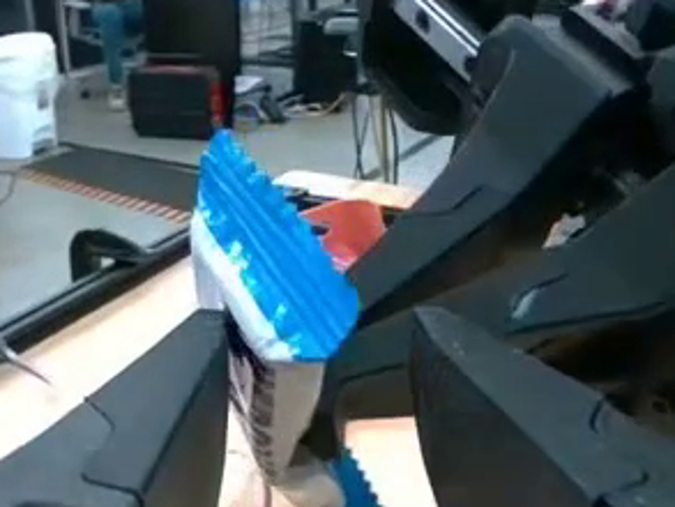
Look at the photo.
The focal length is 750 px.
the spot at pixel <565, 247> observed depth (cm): 13.1
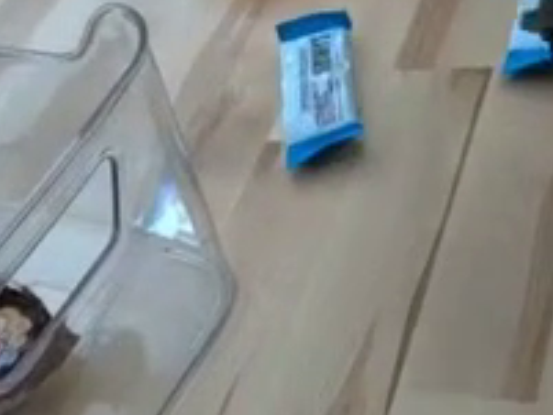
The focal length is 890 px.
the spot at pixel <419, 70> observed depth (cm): 38.4
